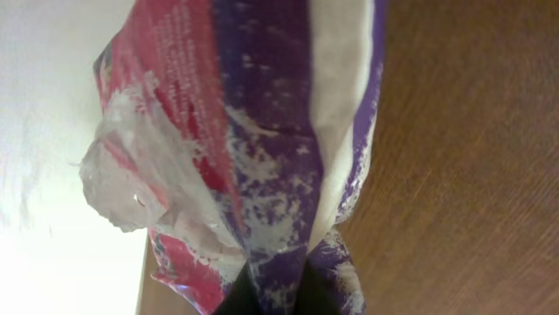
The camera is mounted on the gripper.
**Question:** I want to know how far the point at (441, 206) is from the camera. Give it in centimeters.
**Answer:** ~18.0 centimeters.

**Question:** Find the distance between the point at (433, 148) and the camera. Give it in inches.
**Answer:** ~7.0 inches.

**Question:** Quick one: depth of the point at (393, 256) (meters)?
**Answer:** ~0.203 meters.

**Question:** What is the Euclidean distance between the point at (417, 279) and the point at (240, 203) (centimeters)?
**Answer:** ~18.3 centimeters.

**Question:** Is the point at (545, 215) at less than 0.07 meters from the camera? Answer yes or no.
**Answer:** No.

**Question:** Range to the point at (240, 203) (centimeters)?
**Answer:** ~6.6 centimeters.

